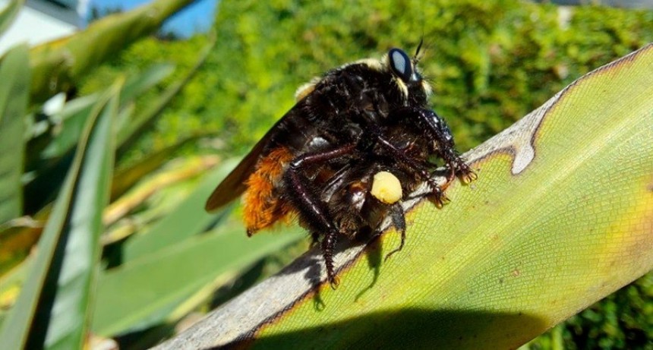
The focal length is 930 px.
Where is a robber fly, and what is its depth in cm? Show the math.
Location: (345, 153)
Endpoints: (208, 210), (427, 103)
Span in the image = sqrt((427 - 208)^2 + (210 - 103)^2) = 244 px
Real span ≈ 2.7 cm
Depth = focal length * real span / span in the image = 930 * 2.7 / 244 = 10.3 cm
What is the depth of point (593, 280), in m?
0.078
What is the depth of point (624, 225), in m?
0.078
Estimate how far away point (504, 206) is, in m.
0.080
